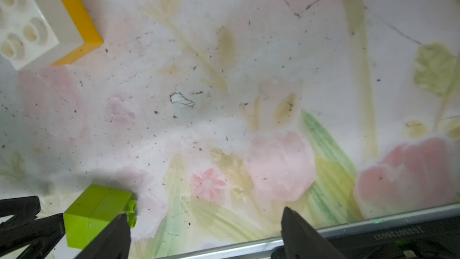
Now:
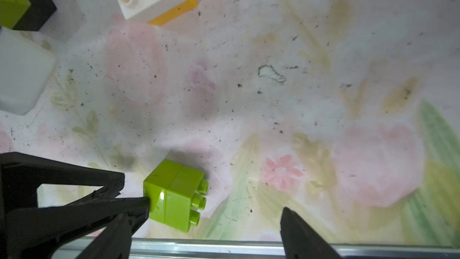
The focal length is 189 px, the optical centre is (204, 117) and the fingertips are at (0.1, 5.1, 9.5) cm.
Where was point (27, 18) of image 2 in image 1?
out of view
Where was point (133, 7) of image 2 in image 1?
[21, 58]
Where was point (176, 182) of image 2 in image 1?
[101, 207]
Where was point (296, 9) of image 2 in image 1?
[190, 43]
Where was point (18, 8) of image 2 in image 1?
out of view
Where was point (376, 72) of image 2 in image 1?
[264, 91]
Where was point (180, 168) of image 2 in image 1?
[106, 193]
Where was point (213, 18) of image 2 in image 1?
[120, 54]
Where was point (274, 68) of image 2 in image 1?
[183, 95]
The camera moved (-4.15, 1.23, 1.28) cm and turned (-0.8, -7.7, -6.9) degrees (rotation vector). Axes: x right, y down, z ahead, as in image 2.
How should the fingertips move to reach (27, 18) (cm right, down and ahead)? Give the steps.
In image 1: out of view, so can't triangulate
Depth ≈ 14.4 cm
Right of the camera ≈ -13.5 cm
Down from the camera ≈ -7.0 cm
From the fingertips = (right, down, depth) − fingertips = (-13.5, -7.0, 14.4) − (0.1, 5.1, 9.5) = (-13.6, -12.1, 4.9) cm
Would closing now pinch that exact spot? no
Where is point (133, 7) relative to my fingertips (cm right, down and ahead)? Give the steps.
In image 1: (21, 58)
Lens distortion: small
Without the rotation = (21, 58) rotated by (0.8, 7.7, 6.9) degrees = (71, 44)
Disparity in x = 71 − 133 = -62 px
Pixels from centre = 71 − 204 = -133 px
Depth = (focal length × move right − pixels from centre × move ahead) / disparity = (189 × (-4.15) − (-133) × 1.28) / (-62) = (-784.35 − (-170.24)) / (-62) = -614.11 / (-62) = 9.9 cm
Right of the camera ≈ -3.7 cm
Down from the camera ≈ -5.3 cm
From the fingertips = (right, down, depth) − fingertips = (-3.7, -5.3, 9.9) − (0.1, 5.1, 9.5) = (-3.8, -10.4, 0.4) cm
Would closing now pinch that exact spot? no
